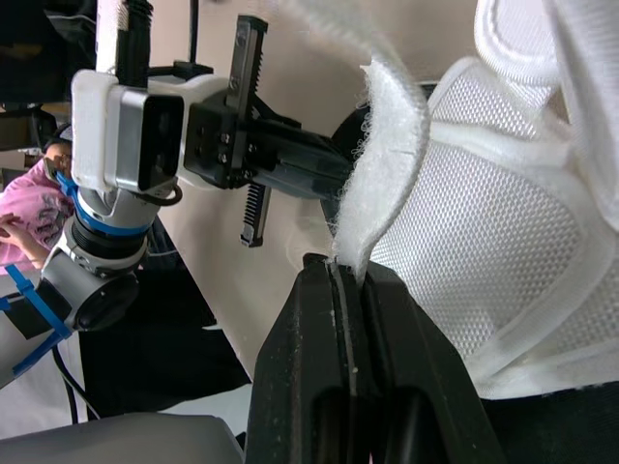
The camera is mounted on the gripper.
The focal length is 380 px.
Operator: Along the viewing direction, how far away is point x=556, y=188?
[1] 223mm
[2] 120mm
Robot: 2
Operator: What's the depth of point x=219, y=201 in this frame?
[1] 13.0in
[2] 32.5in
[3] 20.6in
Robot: 1
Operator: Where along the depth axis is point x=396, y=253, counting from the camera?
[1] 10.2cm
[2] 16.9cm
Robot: 2
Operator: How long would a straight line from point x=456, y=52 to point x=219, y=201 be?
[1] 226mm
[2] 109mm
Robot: 1
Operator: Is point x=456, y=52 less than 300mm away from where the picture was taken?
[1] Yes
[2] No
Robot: 1
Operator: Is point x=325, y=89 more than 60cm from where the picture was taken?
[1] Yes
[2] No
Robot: 2
